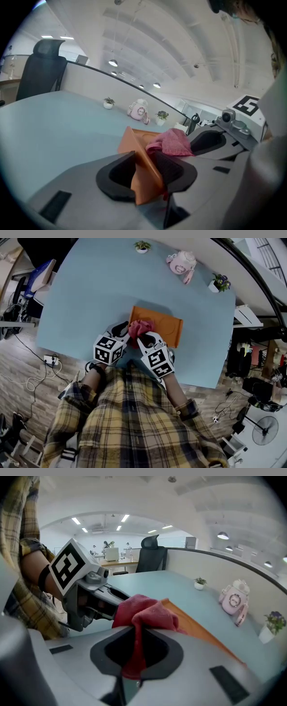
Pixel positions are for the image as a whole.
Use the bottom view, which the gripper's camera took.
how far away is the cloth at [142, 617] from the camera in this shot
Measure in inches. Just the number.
4.0
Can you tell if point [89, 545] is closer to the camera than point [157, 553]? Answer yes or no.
no
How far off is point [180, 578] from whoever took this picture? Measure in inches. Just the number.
22.4
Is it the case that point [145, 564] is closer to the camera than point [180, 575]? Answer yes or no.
no
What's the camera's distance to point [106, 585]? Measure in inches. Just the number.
5.9
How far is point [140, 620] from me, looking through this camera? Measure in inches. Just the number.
3.9
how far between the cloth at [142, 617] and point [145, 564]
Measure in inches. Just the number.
36.4
